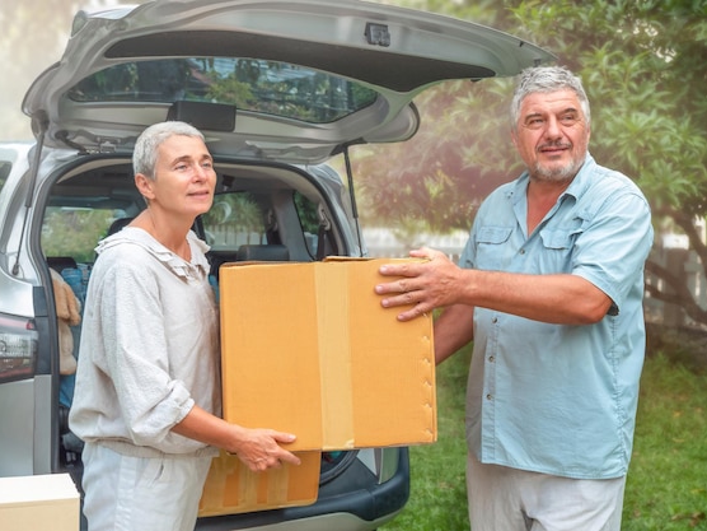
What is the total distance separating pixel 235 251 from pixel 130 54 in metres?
1.61

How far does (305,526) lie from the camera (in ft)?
9.25

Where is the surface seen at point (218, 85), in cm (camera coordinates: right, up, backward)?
(-43, 56, -299)

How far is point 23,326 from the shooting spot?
257 cm

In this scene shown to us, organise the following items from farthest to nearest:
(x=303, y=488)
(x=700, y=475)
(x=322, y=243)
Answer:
(x=700, y=475) → (x=322, y=243) → (x=303, y=488)

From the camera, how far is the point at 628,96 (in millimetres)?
5139

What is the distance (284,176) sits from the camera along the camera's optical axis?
3530 millimetres

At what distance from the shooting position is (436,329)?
2.51 m

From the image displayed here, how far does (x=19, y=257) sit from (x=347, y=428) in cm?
118

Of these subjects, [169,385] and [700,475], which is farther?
[700,475]

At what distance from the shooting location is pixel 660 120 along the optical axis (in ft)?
16.2

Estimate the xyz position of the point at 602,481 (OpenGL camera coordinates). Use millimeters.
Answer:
(576, -501, -2188)

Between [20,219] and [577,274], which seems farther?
[20,219]

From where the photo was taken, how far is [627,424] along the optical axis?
2206 mm

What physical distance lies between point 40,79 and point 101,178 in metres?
1.24

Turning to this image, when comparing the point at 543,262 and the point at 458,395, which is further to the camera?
the point at 458,395

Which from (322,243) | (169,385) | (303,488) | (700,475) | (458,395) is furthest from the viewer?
(458,395)

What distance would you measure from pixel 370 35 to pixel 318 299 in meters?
0.70

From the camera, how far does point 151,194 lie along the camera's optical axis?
2131mm

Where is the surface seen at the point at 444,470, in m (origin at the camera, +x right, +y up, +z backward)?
(0.49, -1.10, -5.11)

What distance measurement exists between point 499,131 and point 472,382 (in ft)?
11.6

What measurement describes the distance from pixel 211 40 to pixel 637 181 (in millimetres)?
3273

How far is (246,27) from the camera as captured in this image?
220cm
